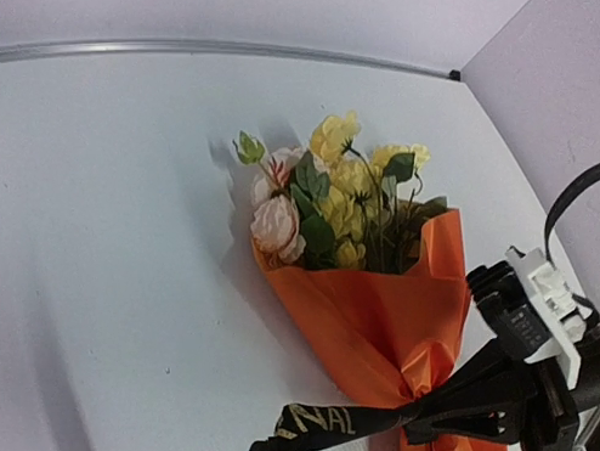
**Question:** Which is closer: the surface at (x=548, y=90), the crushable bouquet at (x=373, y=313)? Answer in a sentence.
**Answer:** Of the two, the surface at (x=548, y=90) and the crushable bouquet at (x=373, y=313), the one nearest the camera is the crushable bouquet at (x=373, y=313).

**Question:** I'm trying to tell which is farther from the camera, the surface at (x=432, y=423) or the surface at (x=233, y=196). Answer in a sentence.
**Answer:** When the surface at (x=432, y=423) and the surface at (x=233, y=196) are compared by camera distance, the farther is the surface at (x=233, y=196).

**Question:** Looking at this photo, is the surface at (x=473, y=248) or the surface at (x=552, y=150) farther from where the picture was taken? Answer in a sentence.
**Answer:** Of the surface at (x=473, y=248) and the surface at (x=552, y=150), the one farther from the camera is the surface at (x=552, y=150).

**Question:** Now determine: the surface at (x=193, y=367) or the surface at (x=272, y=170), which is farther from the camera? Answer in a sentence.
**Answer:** Ranking the surface at (x=193, y=367) and the surface at (x=272, y=170) by depth, the farther comes out as the surface at (x=272, y=170).

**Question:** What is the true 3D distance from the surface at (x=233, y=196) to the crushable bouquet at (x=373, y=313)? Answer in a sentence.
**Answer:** The crushable bouquet at (x=373, y=313) lies at a distance from the surface at (x=233, y=196) of about 18.3 centimeters.

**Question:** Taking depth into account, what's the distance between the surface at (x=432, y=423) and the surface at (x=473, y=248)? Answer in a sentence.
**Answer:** distance from the surface at (x=432, y=423) to the surface at (x=473, y=248) is roughly 36.9 centimeters

